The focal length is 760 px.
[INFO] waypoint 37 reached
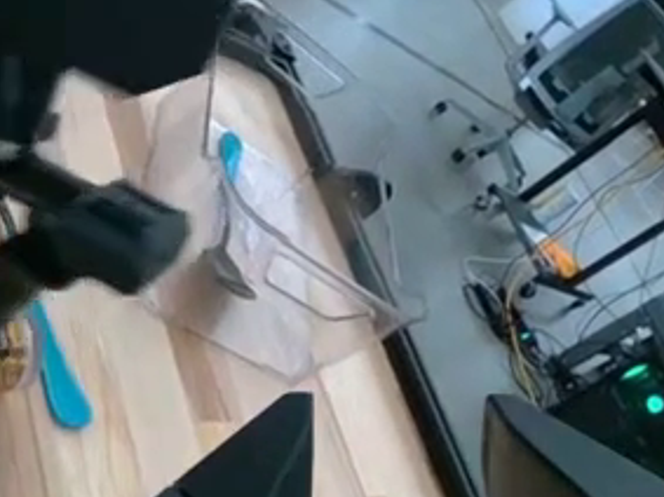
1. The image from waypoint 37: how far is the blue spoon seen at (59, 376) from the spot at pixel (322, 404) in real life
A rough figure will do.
20 centimetres
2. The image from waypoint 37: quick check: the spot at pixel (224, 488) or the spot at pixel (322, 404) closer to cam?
the spot at pixel (224, 488)
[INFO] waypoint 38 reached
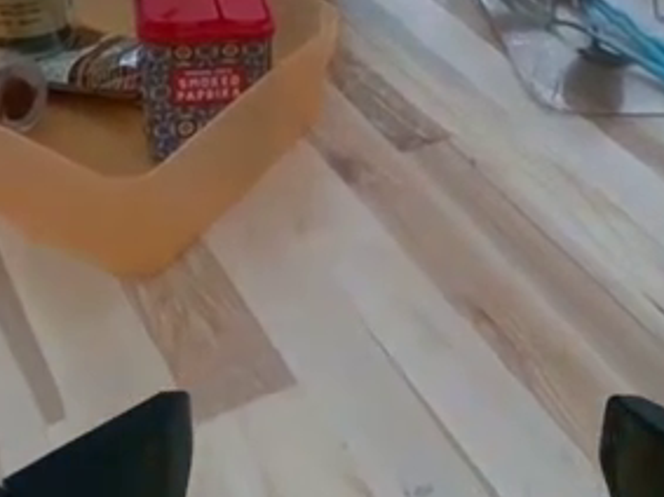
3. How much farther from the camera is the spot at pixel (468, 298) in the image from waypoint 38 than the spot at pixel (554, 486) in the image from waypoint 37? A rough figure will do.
29 centimetres
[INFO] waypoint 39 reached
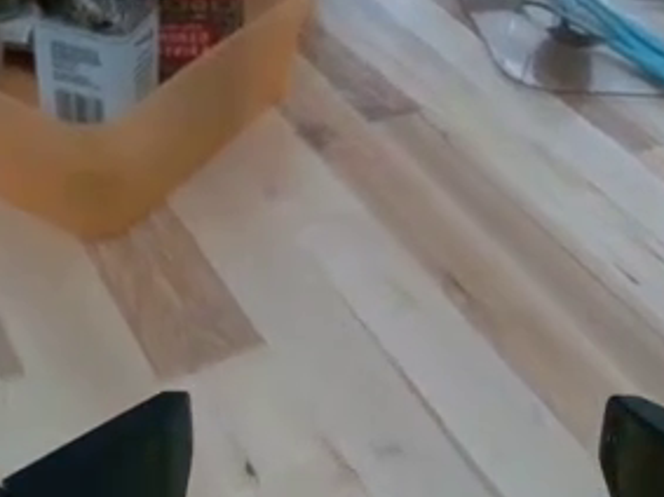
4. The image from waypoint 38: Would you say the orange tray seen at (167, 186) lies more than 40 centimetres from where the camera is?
no
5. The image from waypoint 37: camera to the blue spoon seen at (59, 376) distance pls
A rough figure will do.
39 centimetres
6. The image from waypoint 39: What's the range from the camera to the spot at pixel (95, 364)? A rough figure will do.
30 centimetres
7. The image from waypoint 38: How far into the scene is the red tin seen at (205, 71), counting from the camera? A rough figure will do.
38 centimetres
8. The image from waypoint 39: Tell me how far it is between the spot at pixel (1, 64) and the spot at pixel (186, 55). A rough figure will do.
12 centimetres
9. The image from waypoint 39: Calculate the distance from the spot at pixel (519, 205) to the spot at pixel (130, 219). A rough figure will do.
20 centimetres
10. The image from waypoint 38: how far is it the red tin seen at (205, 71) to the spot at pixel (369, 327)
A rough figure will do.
15 centimetres
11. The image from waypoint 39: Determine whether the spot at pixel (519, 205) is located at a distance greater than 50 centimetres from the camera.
no
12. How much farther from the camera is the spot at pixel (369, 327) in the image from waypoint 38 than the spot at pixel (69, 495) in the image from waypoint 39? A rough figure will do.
28 centimetres
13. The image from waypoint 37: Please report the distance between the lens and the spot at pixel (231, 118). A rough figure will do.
68 centimetres
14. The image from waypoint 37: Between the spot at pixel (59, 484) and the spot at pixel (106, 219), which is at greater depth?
the spot at pixel (59, 484)
